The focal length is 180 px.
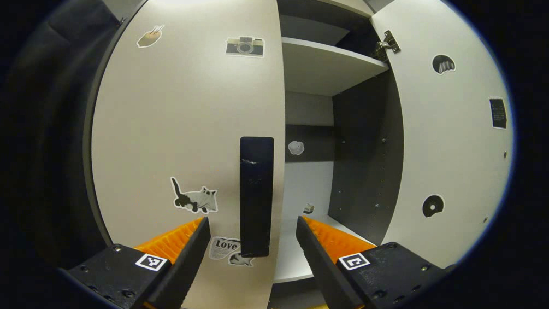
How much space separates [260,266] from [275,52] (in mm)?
310

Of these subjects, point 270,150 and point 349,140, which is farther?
point 349,140

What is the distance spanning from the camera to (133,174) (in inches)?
5.85

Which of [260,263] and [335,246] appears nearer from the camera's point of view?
[335,246]

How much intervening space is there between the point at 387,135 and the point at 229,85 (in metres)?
0.340

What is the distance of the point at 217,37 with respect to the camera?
6.20 inches

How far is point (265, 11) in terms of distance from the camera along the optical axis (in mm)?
166

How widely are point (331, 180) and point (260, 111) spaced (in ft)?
1.486

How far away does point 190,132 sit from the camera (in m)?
0.161

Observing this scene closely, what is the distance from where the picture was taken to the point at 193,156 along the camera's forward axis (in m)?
0.164

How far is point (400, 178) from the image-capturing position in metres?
0.283

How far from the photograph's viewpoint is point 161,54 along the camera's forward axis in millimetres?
144

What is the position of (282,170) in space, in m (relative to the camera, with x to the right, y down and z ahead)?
(0.009, 0.020, 0.183)

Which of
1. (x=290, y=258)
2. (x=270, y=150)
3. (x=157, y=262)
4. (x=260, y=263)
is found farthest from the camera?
(x=290, y=258)

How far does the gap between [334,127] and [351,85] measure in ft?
0.557

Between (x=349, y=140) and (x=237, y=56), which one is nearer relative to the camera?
(x=237, y=56)

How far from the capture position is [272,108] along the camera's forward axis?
176 millimetres

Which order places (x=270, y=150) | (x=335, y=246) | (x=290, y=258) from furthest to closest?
(x=290, y=258) > (x=270, y=150) > (x=335, y=246)

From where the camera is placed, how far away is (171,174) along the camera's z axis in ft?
0.524

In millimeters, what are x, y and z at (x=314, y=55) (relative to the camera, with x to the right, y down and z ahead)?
(77, -193, 255)

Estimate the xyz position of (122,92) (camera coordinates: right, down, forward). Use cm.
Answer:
(-17.9, -8.2, 13.6)

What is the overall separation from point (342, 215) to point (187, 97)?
20.78 inches

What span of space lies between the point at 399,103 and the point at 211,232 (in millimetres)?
396
